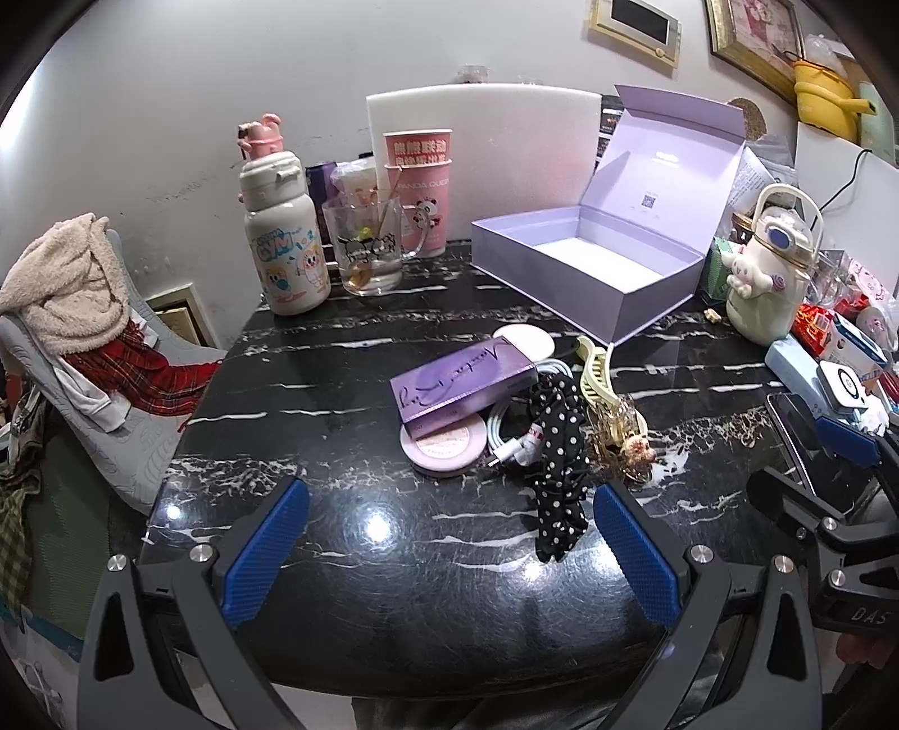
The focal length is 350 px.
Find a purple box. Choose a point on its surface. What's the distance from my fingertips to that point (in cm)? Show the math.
Where the fingertips would meet: pixel (447, 469), depth: about 13.1 cm
Purple box: pixel (466, 381), depth: about 21.8 cm
Forward = object depth - fingertip depth = 21.8 - 13.1 = 8.7 cm
Right of the fingertips: about 1.2 cm
Down from the fingertips: about -3.4 cm
Total distance = sqrt(forward^2 + right^2 + down^2) = sqrt(8.7^2 + 1.2^2 + (-3.4)^2) = 9.4 cm
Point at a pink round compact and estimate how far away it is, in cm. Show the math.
Location: (450, 450)
Edge pixels: (406, 454), (486, 441)
Apparent size = sqrt((486 - 406)^2 + (454 - 441)^2) = 81 px
Actual size: about 5.0 cm
Distance from the camera = focal length * actual size / apparent size = 350 * 5.0 / 81 = 21.6 cm
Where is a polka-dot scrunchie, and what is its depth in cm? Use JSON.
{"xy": [557, 406], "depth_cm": 18.2}
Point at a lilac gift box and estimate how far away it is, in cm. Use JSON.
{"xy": [619, 259], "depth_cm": 43.9}
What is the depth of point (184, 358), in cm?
70.6
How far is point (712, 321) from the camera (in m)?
0.321
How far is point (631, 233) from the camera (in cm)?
41.8
